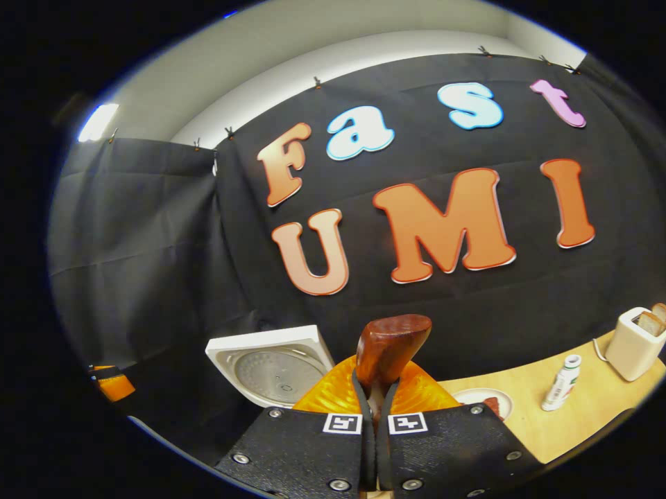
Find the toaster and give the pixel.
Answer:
(637, 342)

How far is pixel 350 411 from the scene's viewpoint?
0.230 ft

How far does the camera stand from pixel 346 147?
673 millimetres

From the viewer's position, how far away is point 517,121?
1.261 feet

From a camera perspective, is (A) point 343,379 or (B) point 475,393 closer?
(A) point 343,379

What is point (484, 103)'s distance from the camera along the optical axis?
0.425 metres

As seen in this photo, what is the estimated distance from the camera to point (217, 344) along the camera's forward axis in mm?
330

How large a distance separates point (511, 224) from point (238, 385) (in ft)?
2.584

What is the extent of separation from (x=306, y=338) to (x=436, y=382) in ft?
0.847

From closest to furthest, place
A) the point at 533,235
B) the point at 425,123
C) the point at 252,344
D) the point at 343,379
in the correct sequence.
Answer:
the point at 343,379 < the point at 252,344 < the point at 533,235 < the point at 425,123

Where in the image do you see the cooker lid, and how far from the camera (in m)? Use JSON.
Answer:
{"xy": [273, 367], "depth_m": 0.330}

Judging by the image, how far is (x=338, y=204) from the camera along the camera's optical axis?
701 mm

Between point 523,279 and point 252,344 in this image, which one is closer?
point 252,344

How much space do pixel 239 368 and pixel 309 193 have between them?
0.635 m

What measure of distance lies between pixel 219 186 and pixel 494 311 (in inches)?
51.70

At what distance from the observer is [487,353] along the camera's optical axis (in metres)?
0.501

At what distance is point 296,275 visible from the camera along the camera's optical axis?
82.8 centimetres

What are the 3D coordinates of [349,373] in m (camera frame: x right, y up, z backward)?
(0.006, -0.078, -0.106)

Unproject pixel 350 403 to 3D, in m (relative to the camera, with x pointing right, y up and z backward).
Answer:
(0.004, -0.077, -0.076)
